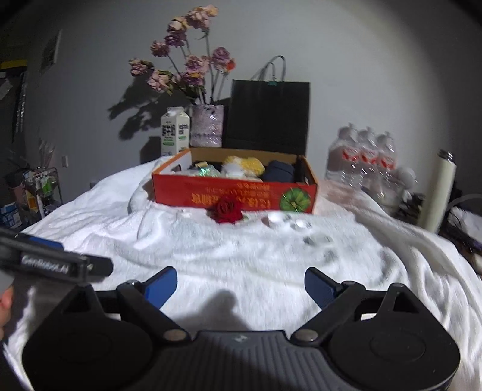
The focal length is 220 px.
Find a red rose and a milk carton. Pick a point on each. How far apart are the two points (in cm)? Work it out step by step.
Red rose: pixel (226, 210), depth ~ 39.4 cm
Milk carton: pixel (174, 122), depth ~ 65.5 cm
Difference across the image ~ 34.9 cm
Depth difference = 65.5 - 39.4 = 26.1 cm
Total distance = sqrt(difference across the image**2 + depth difference**2) = sqrt(34.9**2 + 26.1**2) = 43.6 cm
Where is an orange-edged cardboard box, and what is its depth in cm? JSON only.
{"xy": [173, 190], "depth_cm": 43.0}
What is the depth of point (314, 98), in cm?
63.3
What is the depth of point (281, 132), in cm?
61.6
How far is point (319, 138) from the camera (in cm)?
68.1
